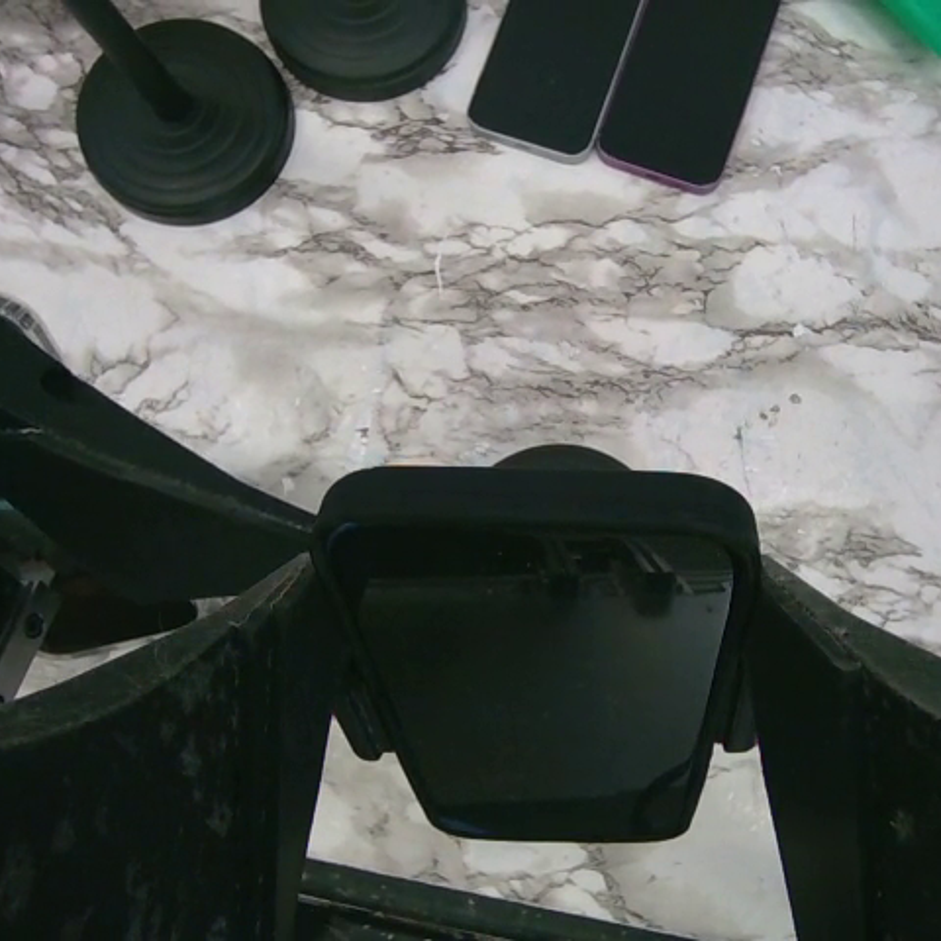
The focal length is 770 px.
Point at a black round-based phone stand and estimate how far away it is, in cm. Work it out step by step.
Location: (357, 49)
Opposite edges: (277, 50), (453, 50)
Apparent size = 453 − 277 = 176 px
Physical size ≈ 9.4 cm
Distance = focal length × physical size ÷ apparent size = 770 × 9.4 ÷ 176 = 41.1 cm
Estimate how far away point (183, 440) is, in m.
0.394
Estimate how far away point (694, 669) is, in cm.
14.6
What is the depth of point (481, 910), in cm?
37.0
